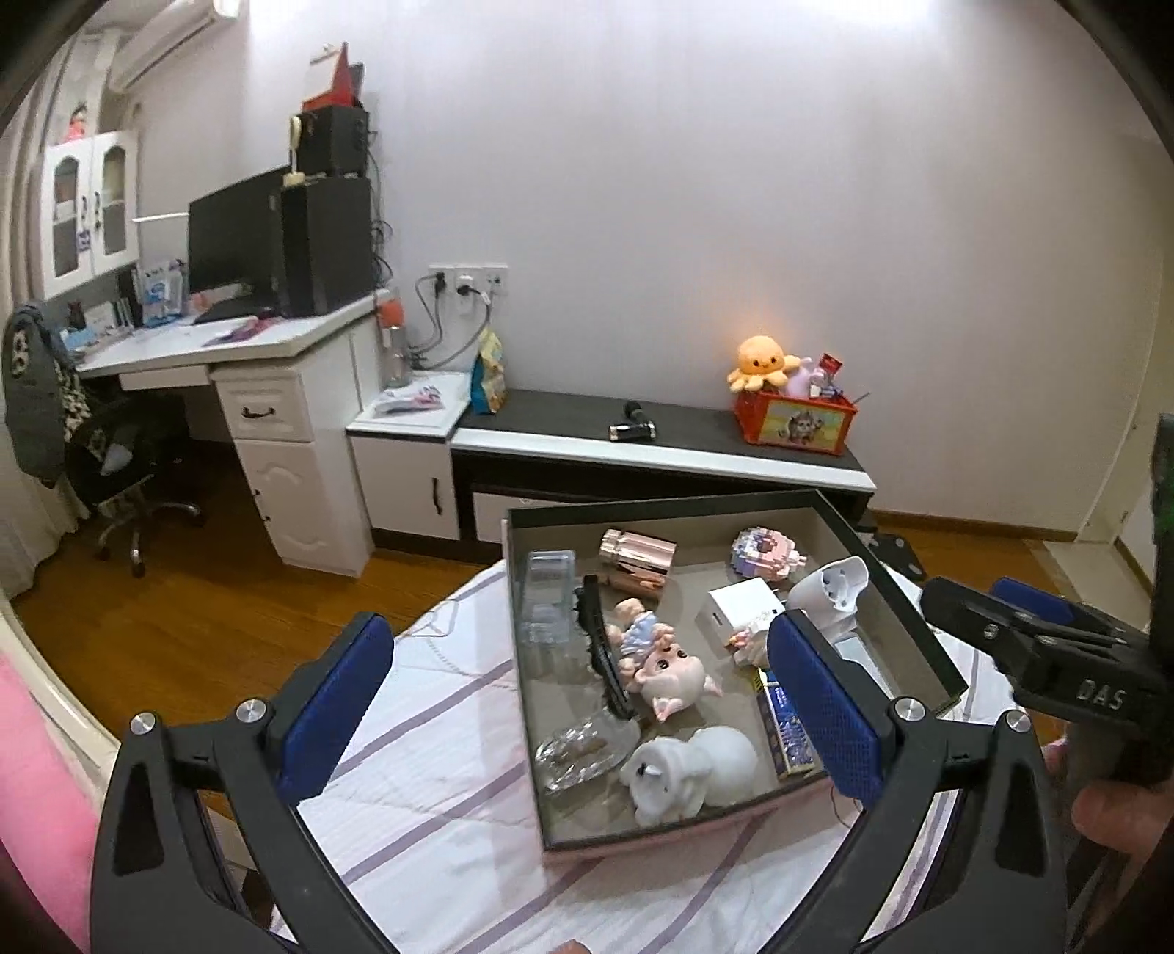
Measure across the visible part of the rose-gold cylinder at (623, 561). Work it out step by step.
Real span ≈ 5.0 cm
Edge pixels: (599, 555), (667, 572)
Span in pixels = √((667 - 599)² + (572 - 555)²) = 70 px
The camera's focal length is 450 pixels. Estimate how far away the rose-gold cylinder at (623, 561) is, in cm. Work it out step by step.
Depth = focal length · real span / span in pixels = 450 · 5.0 / 70 = 32.1 cm
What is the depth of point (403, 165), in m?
1.022
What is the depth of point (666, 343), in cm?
129.3
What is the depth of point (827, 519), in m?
0.358
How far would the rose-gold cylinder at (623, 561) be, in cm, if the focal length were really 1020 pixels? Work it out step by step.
Depth = focal length · real span / span in pixels = 1020 · 5.0 / 70 = 72.9 cm
